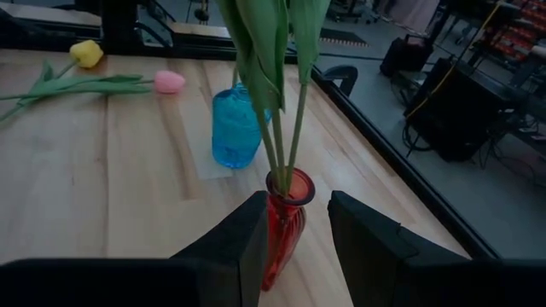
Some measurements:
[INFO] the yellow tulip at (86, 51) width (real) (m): 0.040
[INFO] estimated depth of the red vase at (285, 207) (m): 0.197
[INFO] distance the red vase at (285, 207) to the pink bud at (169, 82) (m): 0.317
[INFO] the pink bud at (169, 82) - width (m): 0.044
